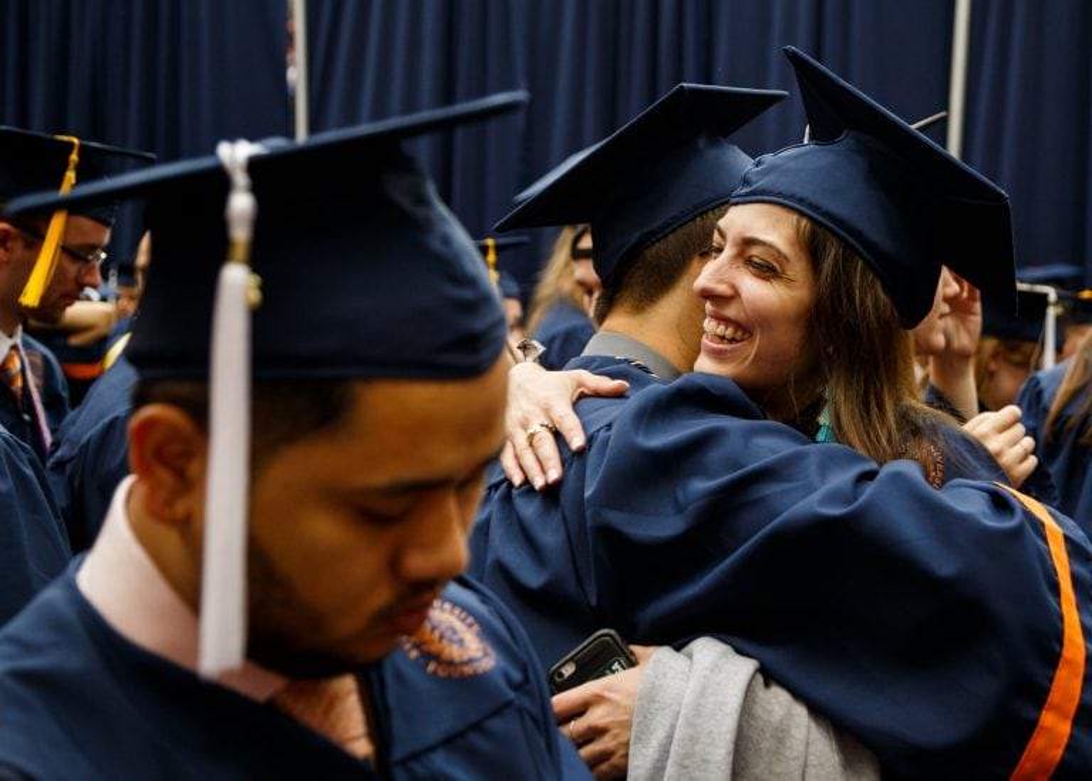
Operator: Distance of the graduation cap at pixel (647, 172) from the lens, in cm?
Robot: 187.2 cm.
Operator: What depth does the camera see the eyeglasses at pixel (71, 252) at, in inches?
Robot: 96.0 in.
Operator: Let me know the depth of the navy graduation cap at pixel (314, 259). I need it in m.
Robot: 1.061 m.
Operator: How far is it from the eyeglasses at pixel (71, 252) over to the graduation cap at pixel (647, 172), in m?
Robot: 0.896 m.
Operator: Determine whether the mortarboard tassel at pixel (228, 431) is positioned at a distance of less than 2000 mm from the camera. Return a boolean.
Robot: True
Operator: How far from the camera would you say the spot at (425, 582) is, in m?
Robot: 1.084 m.
